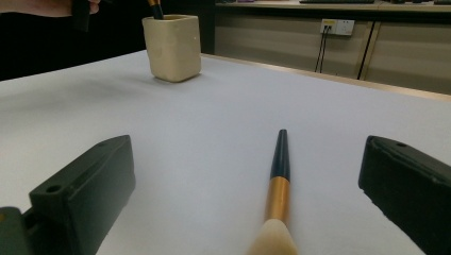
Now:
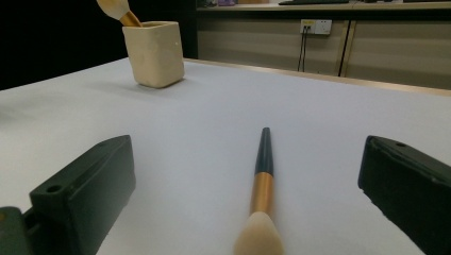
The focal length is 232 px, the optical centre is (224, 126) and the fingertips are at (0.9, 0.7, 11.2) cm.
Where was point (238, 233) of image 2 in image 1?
[252, 239]
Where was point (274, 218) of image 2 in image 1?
[289, 224]
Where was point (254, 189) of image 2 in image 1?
[269, 194]
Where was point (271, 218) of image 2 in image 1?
[286, 225]
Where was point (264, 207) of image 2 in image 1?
[279, 214]
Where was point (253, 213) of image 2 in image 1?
[268, 219]
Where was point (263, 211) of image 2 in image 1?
[279, 219]
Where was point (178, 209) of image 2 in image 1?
[187, 209]
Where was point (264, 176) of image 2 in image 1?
[280, 181]
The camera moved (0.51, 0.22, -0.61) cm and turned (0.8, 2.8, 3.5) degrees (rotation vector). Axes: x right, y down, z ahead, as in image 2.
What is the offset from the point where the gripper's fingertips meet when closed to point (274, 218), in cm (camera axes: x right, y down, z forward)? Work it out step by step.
Same point in image 1: (289, 224)
Lens distortion: small
Without the rotation = (289, 224) rotated by (-0.8, -2.8, -3.5) degrees = (283, 223)
Shift in x = 283 - 274 = 9 px, too small to triangulate
Estimated depth ~ 17.4 cm
Right of the camera = (x - centre x) * depth / focal length = (274 - 224) * 17.4 / 232 = 3.7 cm
Down from the camera = (y - centre y) * depth / focal length = (218 - 126) * 17.4 / 232 = 6.9 cm
From the fingertips = (right, down, depth) - fingertips = (3.7, 6.9, 17.4) - (0.9, 0.7, 11.2) = (2.8, 6.2, 6.2) cm
Between the fingers? no
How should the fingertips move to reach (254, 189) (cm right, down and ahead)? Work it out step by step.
Same point in image 1: (269, 194)
Lens distortion: small
Without the rotation = (269, 194) rotated by (-0.8, -2.8, -3.5) degrees = (262, 194)
Shift in x = 262 - 254 = 8 px, too small to triangulate
Estimated depth ~ 18.2 cm
Right of the camera = (x - centre x) * depth / focal length = (254 - 224) * 18.2 / 232 = 2.4 cm
Down from the camera = (y - centre y) * depth / focal length = (189 - 126) * 18.2 / 232 = 4.9 cm
From the fingertips = (right, down, depth) - fingertips = (2.4, 4.9, 18.2) - (0.9, 0.7, 11.2) = (1.5, 4.2, 7.0) cm
Between the fingers? no
